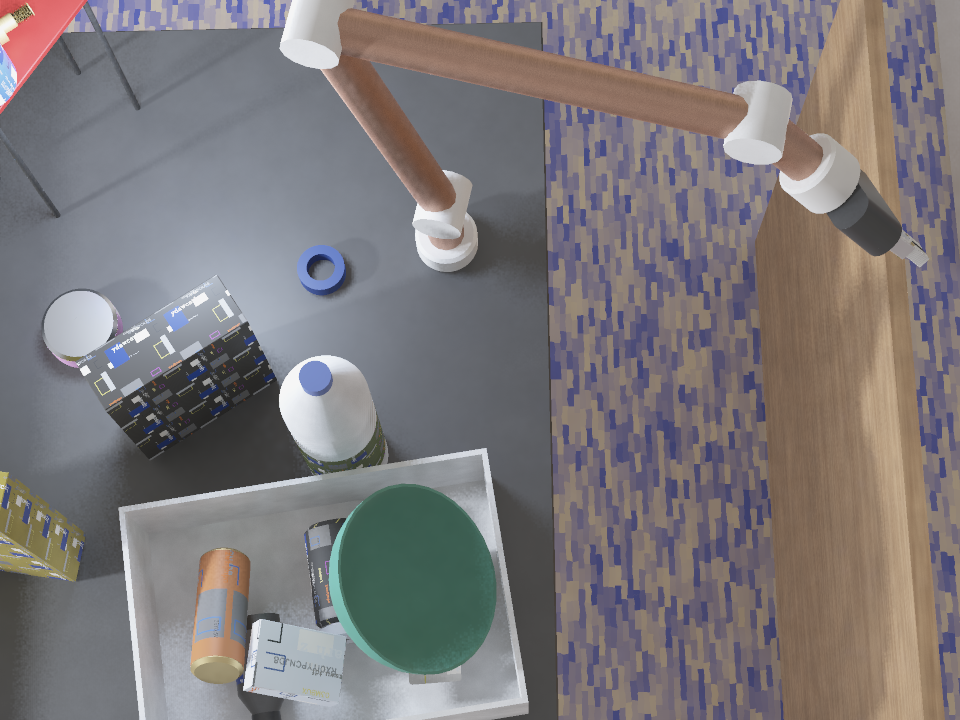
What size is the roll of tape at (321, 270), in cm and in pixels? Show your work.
Real size ≈ 5.7 cm
Opposite edges: (321, 245), (321, 294)
Apparent size = 294 − 245 = 49 px
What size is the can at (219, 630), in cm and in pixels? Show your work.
Real size ≈ 14.0 cm
Opposite edges: (215, 683), (227, 548)
Apparent size = √((227 − 215)² + (683 − 548)²) = 136 px
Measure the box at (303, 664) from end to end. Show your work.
Real size ≈ 9.8 cm
Opposite edges: (248, 654), (342, 671)
Apparent size = √((342 − 248)² + (671 − 654)²) = 96 px
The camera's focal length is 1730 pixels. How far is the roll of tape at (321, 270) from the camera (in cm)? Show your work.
Distance from the camera = focal length × real size / apparent size = 1730 × 5.7 / 49 = 201.2 cm
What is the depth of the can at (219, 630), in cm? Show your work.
Distance from the camera = focal length × real size / apparent size = 1730 × 14.0 / 136 = 178.1 cm
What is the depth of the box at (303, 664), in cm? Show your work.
Distance from the camera = focal length × real size / apparent size = 1730 × 9.8 / 96 = 176.6 cm
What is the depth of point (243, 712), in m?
1.812
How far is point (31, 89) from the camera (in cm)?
203.2
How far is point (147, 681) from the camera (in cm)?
173.7
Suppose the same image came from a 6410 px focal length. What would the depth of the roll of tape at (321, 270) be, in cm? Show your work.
Distance from the camera = focal length × real size / apparent size = 6410 × 5.7 / 49 = 745.7 cm
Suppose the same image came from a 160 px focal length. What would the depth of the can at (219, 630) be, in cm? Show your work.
Distance from the camera = focal length × real size / apparent size = 160 × 14.0 / 136 = 16.5 cm
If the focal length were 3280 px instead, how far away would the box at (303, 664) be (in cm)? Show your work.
Distance from the camera = focal length × real size / apparent size = 3280 × 9.8 / 96 = 334.8 cm
